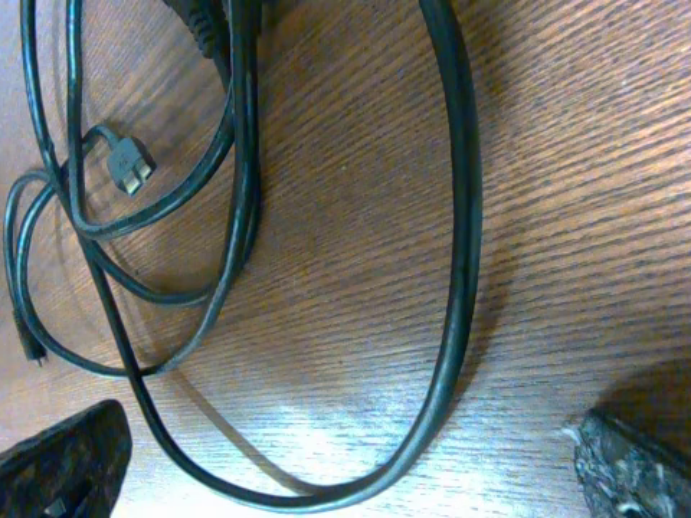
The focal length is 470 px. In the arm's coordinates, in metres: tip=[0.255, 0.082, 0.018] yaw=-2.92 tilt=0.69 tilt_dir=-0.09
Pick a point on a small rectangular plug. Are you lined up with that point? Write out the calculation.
Small rectangular plug: at (125, 163)
Spot straight below the gripper: (426, 378)
Gap right in the image ≈ -0.141 m
Gap up in the image ≈ 0.049 m
Image right, in the arm's axes = (cos(yaw), sin(yaw)) = (cos(-2.92), sin(-2.92)) = (-0.976, -0.220)
Image up, in the arm's axes = (-sin(yaw), cos(yaw)) = (0.220, -0.976)
Move = gap right × image right + gap up × image up = -0.141 × (-0.976, -0.220) + 0.049 × (0.220, -0.976) = (0.148, -0.017) m
Goal = tip + move = (0.255, 0.082) + (0.148, -0.017) = (0.403, 0.065) m
Length of the move = √(0.148² + (-0.017)²) = 0.149 m
Lined up (within 0.02 m)? 0.149 ≥ 0.02, so no
